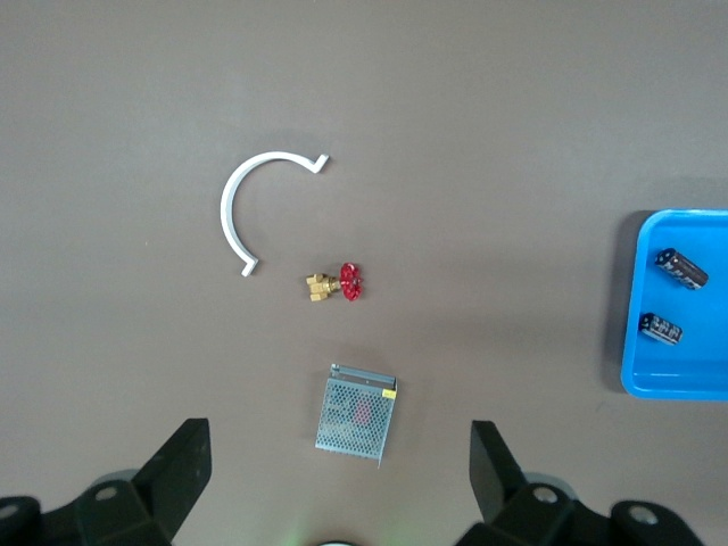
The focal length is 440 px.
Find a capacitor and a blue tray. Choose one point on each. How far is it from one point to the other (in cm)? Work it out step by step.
Capacitor: pixel (668, 261), depth ~ 58.8 cm
Blue tray: pixel (688, 370), depth ~ 63.3 cm
Difference in the image plane ~ 16.8 cm
Depth difference = 63.3 - 58.8 = 4.5 cm
Straight-line distance = sqrt(difference in the image plane**2 + depth difference**2) = sqrt(16.8**2 + 4.5**2) = 17.4 cm
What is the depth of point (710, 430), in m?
0.652
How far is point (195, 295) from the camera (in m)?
0.644
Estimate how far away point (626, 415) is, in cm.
65.2
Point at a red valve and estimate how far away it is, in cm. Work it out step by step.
Position in the image: (349, 279)
Edge pixels: (351, 263), (351, 300)
Span in the image = 300 - 263 = 37 px
Physical span ~ 5.0 cm
Distance = focal length * physical span / span in the image = 440 * 5.0 / 37 = 59.5 cm
